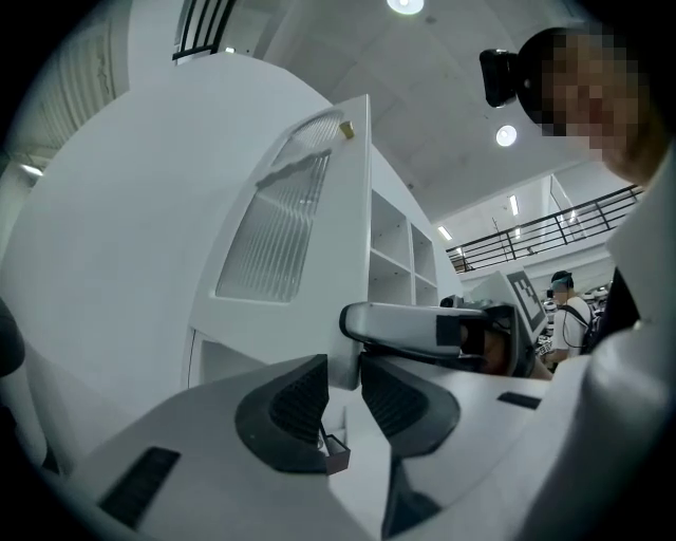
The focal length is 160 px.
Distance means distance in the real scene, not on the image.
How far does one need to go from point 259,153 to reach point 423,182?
5.094 meters

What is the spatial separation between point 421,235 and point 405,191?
94.3cm

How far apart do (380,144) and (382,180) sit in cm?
361.9

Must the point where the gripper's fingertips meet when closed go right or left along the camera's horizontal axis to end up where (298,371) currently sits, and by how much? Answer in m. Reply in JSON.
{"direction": "left", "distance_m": 0.031}

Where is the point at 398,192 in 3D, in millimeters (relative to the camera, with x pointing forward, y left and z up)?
(1436, -571, 789)

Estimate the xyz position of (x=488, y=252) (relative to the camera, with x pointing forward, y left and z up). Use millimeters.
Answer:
(3824, -4493, 618)

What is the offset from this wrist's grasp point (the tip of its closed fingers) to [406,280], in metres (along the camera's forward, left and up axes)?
(0.576, -0.284, 0.016)

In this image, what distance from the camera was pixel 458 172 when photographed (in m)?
3.505

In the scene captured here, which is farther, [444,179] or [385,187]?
[444,179]

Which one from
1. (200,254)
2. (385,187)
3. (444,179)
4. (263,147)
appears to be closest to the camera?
(200,254)

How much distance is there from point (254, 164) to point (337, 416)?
1205mm

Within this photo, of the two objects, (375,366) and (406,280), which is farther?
(406,280)

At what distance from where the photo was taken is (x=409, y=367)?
3.06 inches

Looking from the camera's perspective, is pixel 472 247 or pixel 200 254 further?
pixel 472 247

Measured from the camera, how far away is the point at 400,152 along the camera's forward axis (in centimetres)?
368.1

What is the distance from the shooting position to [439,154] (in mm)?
3371

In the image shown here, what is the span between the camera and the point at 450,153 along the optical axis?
10.582ft

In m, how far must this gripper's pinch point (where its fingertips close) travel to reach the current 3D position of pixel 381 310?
0.035

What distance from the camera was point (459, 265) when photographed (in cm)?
396.0

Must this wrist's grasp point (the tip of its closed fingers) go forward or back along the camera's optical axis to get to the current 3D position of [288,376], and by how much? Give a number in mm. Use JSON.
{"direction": "back", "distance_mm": 41}

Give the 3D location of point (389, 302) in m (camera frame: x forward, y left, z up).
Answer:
(0.720, -0.224, -0.143)

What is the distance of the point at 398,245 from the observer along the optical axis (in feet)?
2.566

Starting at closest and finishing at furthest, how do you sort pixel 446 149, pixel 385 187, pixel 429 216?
pixel 385 187, pixel 446 149, pixel 429 216

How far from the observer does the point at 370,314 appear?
0.102 meters

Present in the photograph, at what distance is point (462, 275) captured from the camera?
3.665m

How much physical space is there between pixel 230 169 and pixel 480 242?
239.06 inches

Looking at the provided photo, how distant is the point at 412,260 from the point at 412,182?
4.884 m
